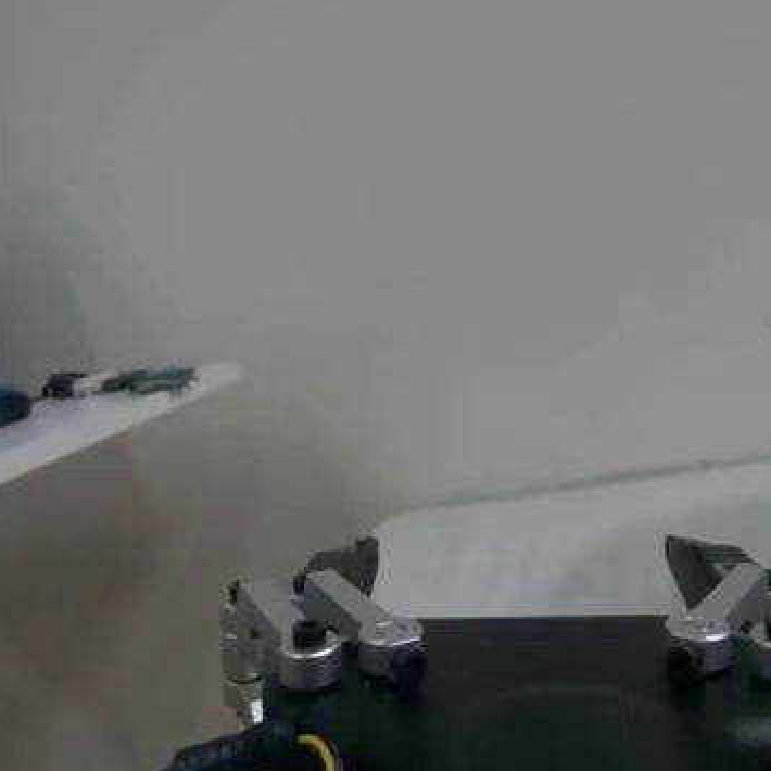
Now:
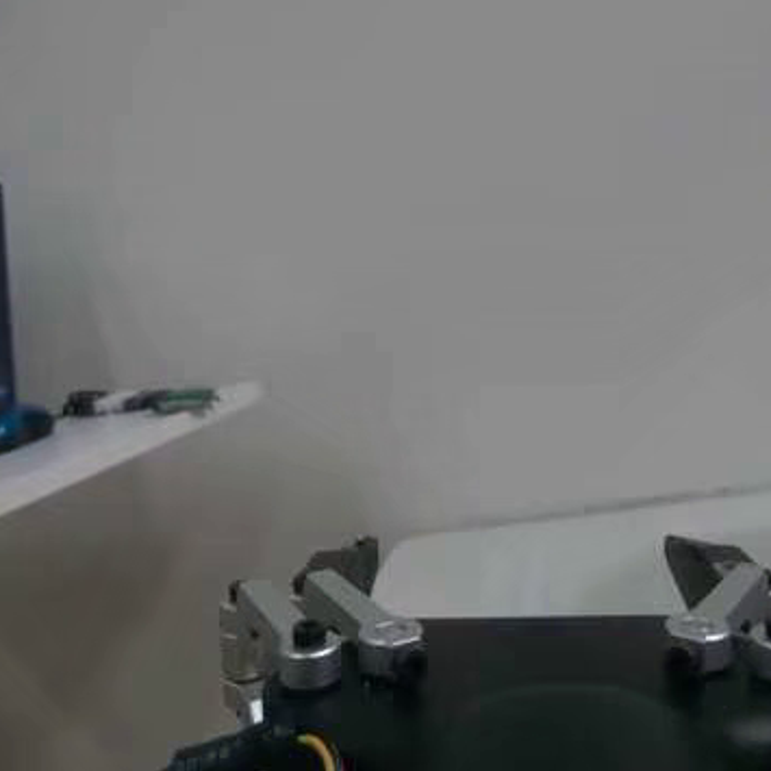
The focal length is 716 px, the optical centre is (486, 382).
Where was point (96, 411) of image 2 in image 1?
[75, 393]
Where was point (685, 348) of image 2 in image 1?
[667, 322]
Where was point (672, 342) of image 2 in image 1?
[654, 316]
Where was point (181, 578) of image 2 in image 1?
[169, 559]
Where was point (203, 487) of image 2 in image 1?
[188, 468]
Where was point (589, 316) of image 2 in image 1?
[571, 291]
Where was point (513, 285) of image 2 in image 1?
[494, 261]
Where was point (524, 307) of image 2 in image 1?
[506, 283]
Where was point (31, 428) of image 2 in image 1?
[7, 410]
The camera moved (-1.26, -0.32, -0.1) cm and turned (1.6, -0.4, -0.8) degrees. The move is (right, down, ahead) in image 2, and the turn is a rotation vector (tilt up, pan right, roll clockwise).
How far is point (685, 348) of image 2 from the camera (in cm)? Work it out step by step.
Same point in image 1: (667, 322)
Lens distortion: small
With the camera's turn undone = (667, 322) rotated by (-1.6, 0.4, 0.8) degrees = (673, 345)
Disparity in x = 673 - 685 = -12 px
Pixels from centre = 673 - 486 = 187 px
Depth = (focal length * move right - pixels from centre * move ahead) / disparity = (716 * (-1.26) - 187 * (-0.1)) / (-12) = (-902.16 - (-18.7)) / (-12) = -883.46 / (-12) = 73.6 cm
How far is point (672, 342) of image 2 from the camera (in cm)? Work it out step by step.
Same point in image 1: (654, 316)
Lens distortion: small
With the camera's turn undone = (654, 316) rotated by (-1.6, 0.4, 0.8) degrees = (660, 338)
Disparity in x = 660 - 672 = -12 px
Pixels from centre = 660 - 486 = 174 px
Depth = (focal length * move right - pixels from centre * move ahead) / disparity = (716 * (-1.26) - 174 * (-0.1)) / (-12) = (-902.16 - (-17.4)) / (-12) = -884.76 / (-12) = 73.7 cm
